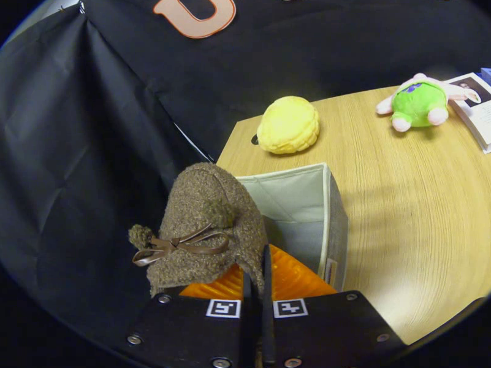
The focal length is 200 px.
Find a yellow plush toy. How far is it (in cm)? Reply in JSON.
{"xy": [288, 124], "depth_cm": 44.5}
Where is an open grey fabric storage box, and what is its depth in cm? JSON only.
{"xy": [310, 210], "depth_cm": 29.1}
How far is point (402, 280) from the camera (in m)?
0.193
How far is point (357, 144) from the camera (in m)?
0.428
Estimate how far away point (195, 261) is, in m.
0.103
